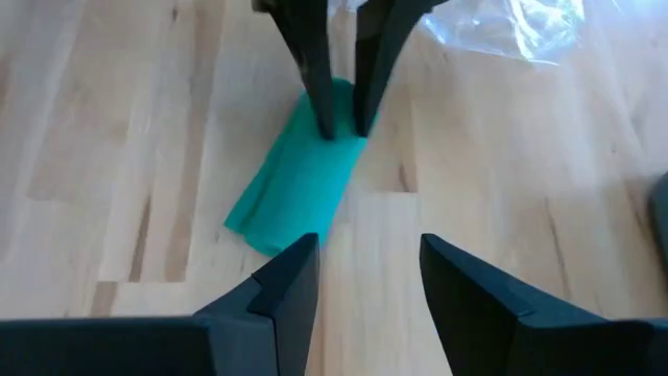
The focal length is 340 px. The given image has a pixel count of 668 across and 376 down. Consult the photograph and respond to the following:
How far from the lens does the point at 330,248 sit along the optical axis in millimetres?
191

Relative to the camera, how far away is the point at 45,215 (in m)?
0.175

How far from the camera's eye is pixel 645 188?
0.774ft

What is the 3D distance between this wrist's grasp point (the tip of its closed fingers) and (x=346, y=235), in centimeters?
8.7

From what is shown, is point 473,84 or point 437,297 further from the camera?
point 473,84

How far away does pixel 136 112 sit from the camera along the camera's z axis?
0.200m

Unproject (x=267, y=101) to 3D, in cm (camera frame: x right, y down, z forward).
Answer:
(-4.6, -5.5, 21.5)

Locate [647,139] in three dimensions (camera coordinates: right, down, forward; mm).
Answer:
(229, -37, 250)

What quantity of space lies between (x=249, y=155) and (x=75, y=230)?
0.322 feet

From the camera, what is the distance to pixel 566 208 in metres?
0.222

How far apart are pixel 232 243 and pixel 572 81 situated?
0.272m

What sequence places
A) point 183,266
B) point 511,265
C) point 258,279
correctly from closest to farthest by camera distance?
point 258,279, point 183,266, point 511,265

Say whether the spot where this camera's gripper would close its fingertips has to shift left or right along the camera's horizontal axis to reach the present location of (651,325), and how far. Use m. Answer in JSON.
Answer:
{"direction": "right", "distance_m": 0.022}

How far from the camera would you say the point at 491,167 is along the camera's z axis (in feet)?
0.732

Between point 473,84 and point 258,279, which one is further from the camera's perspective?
point 473,84

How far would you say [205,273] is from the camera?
178 millimetres

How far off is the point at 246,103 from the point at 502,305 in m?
0.190

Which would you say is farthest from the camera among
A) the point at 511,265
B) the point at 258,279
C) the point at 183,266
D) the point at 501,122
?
the point at 501,122

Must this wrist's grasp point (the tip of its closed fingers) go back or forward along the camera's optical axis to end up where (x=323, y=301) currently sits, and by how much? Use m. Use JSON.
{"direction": "forward", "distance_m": 0.073}

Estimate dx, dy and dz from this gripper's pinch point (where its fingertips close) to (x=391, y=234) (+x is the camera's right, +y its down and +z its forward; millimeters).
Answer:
(20, 8, 90)

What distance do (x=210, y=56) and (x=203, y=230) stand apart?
11.4 centimetres

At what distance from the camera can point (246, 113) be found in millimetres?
210

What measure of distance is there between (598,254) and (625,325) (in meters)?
0.223

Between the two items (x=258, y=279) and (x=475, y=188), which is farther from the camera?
(x=475, y=188)

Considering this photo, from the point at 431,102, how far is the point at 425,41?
52mm

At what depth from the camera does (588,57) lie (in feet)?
0.876

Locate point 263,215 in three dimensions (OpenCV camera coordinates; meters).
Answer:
(-0.040, 0.014, 0.176)
